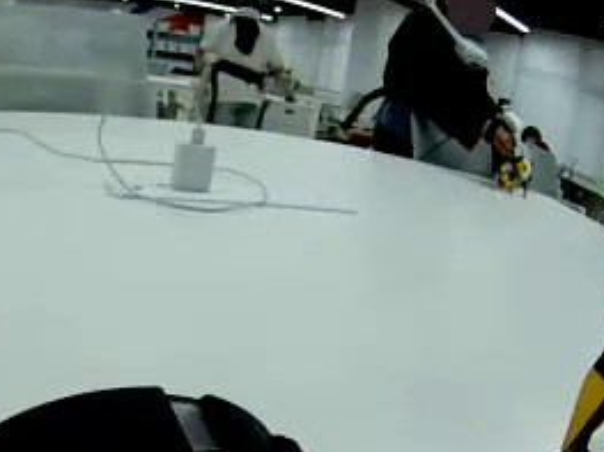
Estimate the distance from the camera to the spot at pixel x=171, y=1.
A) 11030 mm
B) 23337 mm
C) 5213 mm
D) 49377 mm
C
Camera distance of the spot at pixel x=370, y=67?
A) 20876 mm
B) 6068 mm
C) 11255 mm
B
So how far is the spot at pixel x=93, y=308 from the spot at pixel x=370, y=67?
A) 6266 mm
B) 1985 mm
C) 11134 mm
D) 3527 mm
A
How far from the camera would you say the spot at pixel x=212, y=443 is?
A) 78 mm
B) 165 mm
A
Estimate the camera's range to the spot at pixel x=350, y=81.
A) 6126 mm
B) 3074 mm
A
